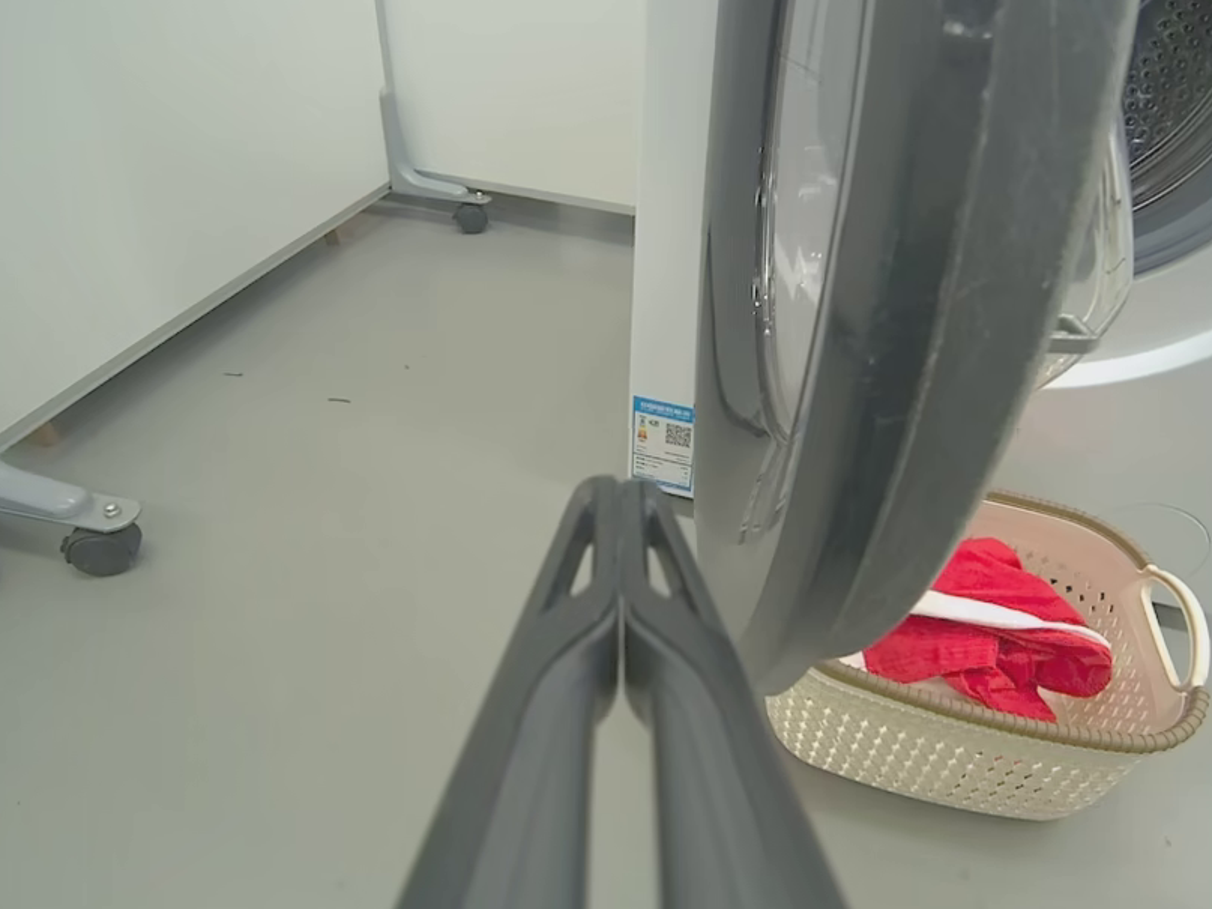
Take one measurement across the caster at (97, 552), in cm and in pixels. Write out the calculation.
Real size ≈ 6.3 cm
Edges: (64, 555), (139, 549)
Size in pixels = √((139 − 64)² + (555 − 549)²) = 75 px
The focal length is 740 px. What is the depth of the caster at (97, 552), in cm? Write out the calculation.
Distance from the camera = focal length × real size / size in pixels = 740 × 6.3 / 75 = 62.2 cm
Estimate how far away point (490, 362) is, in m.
0.990
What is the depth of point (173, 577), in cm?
66.0
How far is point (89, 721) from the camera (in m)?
0.537
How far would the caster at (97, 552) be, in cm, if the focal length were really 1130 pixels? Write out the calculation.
Distance from the camera = focal length × real size / size in pixels = 1130 × 6.3 / 75 = 94.9 cm
